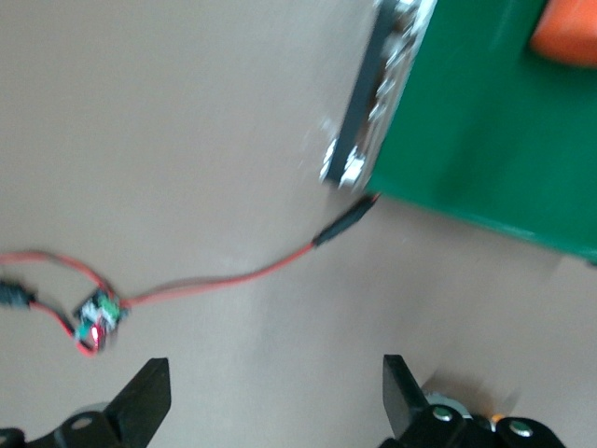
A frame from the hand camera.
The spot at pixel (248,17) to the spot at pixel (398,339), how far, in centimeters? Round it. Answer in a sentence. The segment joining the spot at pixel (248,17) and the spot at pixel (398,339) has a length of 28 cm.
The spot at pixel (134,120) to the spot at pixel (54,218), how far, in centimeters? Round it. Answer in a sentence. The segment joining the spot at pixel (134,120) and the spot at pixel (54,218) has a length of 12 cm.
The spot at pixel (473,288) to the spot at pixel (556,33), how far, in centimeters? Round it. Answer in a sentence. The segment joining the spot at pixel (473,288) and the spot at pixel (556,33) has a length of 19 cm.
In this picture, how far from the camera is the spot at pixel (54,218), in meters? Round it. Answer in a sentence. In this image, the depth of the spot at pixel (54,218) is roughly 0.32 m.
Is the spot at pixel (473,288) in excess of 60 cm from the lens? No.
